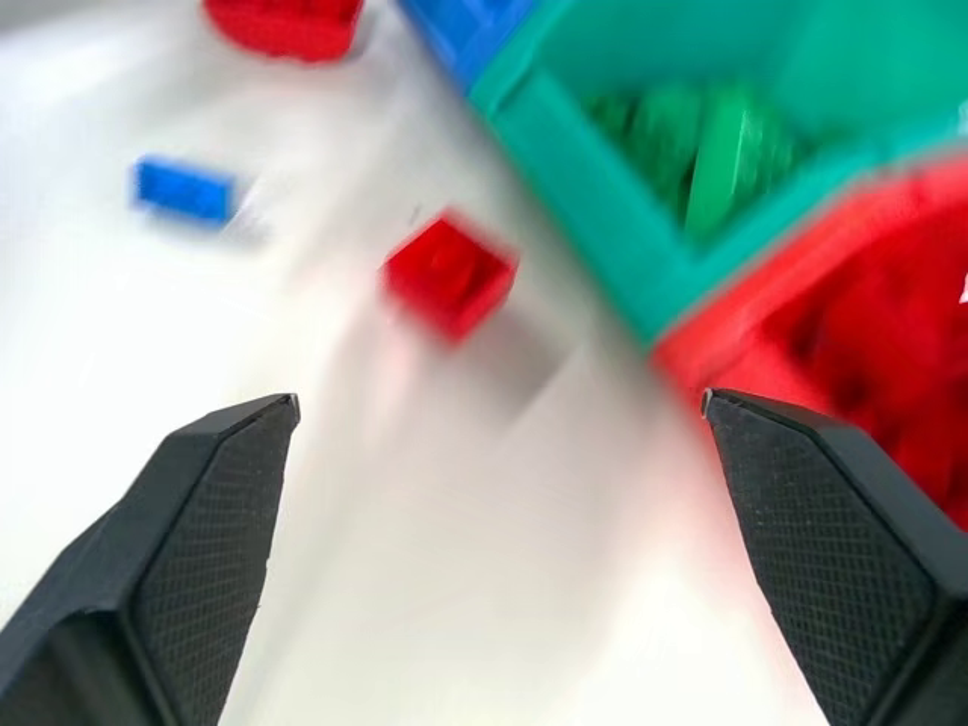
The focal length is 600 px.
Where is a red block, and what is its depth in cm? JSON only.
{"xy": [451, 279], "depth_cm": 19.5}
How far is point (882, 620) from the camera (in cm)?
6.2
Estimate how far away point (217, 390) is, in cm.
18.8
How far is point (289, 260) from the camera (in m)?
0.217
